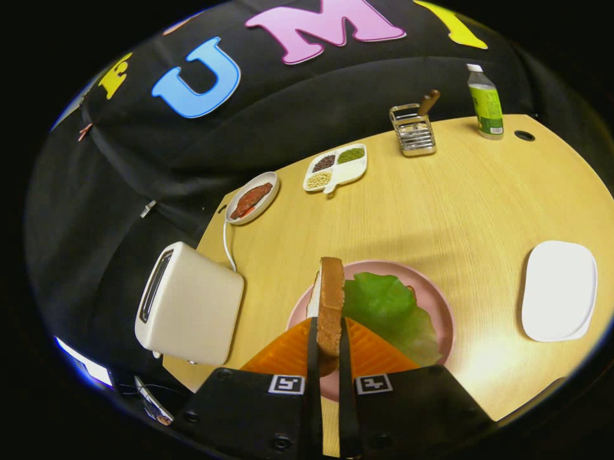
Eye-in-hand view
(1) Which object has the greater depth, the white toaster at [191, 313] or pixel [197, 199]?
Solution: Probably pixel [197, 199].
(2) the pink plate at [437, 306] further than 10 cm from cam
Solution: Yes.
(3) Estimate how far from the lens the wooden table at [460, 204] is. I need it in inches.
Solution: Depth: 9.6 in.
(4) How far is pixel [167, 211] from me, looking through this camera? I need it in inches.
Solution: I'd estimate 36.3 in.
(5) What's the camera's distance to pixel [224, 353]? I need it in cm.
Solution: 28.5 cm, roughly.
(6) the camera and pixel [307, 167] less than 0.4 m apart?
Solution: No.
